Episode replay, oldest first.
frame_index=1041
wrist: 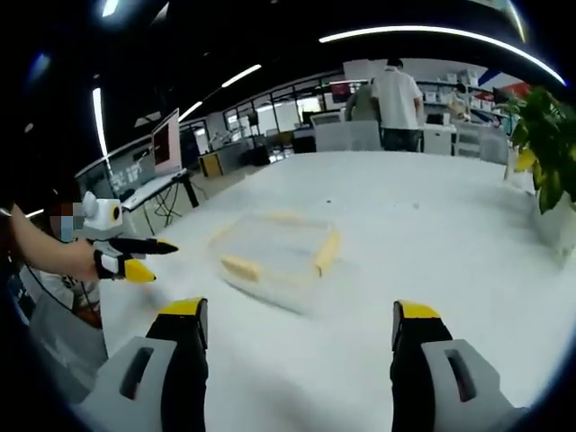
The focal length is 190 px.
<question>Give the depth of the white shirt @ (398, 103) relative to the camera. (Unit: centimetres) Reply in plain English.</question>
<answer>The white shirt @ (398, 103) sits about 171.0 centimeters away.</answer>
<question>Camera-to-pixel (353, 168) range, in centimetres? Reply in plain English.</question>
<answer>Around 67.2 centimeters.</answer>
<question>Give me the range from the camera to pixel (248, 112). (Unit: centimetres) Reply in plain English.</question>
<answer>About 518.7 centimeters from the camera.</answer>
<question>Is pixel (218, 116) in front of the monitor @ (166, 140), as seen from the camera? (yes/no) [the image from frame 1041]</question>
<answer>No</answer>
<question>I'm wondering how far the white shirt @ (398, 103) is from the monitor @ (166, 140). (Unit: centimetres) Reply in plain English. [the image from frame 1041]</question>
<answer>It's about 230.5 centimeters.</answer>
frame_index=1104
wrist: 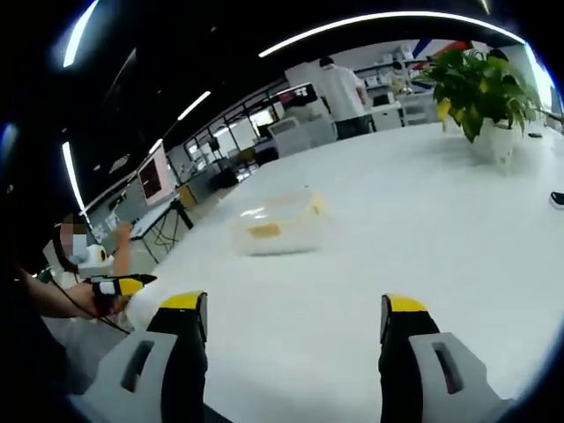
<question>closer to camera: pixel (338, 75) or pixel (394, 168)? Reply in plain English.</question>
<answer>The nearer one is pixel (394, 168).</answer>
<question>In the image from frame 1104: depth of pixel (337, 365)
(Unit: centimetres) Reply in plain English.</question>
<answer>Maybe 14.3 centimeters.</answer>
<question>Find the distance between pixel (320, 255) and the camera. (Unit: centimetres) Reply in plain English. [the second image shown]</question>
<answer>Looks like 30.7 centimeters.</answer>
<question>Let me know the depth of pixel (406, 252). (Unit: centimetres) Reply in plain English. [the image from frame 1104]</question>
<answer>It's roughly 22.9 centimeters from the lens.</answer>
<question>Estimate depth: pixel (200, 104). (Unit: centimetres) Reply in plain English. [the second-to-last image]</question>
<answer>Maybe 481.9 centimeters.</answer>
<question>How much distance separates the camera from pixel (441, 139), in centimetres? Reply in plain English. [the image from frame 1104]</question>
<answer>The depth is 50.3 centimeters.</answer>
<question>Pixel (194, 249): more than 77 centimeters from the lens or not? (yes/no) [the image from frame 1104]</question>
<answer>No</answer>
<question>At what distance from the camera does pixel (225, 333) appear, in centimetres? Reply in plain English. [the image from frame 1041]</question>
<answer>The camera is 20.2 centimeters from pixel (225, 333).</answer>
